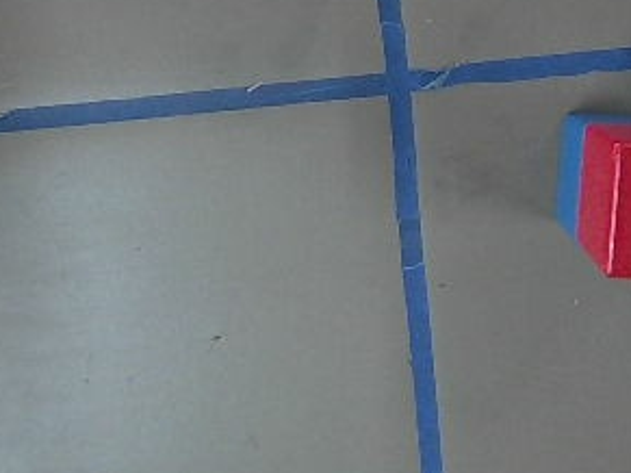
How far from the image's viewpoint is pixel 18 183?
1.503 feet

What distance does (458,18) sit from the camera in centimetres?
43.1

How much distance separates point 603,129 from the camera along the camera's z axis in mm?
380

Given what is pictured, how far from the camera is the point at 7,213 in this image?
0.462 meters

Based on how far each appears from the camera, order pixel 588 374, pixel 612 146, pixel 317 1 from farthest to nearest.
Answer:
pixel 588 374
pixel 317 1
pixel 612 146

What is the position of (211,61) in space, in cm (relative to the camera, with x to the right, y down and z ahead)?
(-4.6, -7.7, 44.1)

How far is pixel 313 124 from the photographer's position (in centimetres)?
44.5

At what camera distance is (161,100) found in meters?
0.446

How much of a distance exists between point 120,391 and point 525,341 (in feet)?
0.619

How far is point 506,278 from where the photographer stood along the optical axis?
45.8 centimetres

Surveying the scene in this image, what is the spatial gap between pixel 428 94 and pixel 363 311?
4.07 inches

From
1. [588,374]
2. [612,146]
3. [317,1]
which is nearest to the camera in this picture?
[612,146]

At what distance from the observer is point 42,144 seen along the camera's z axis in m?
0.453

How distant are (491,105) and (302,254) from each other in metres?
0.108

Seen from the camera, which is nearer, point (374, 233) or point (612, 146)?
point (612, 146)

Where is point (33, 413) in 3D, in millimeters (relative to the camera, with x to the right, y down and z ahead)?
(-132, 82, 485)

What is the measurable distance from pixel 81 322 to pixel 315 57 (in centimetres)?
16.3

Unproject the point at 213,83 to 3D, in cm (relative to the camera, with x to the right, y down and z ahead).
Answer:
(-4.5, -6.8, 44.3)

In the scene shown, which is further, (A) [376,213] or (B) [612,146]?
(A) [376,213]

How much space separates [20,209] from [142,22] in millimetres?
102

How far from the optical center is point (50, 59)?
0.444 m

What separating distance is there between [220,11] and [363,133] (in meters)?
0.082
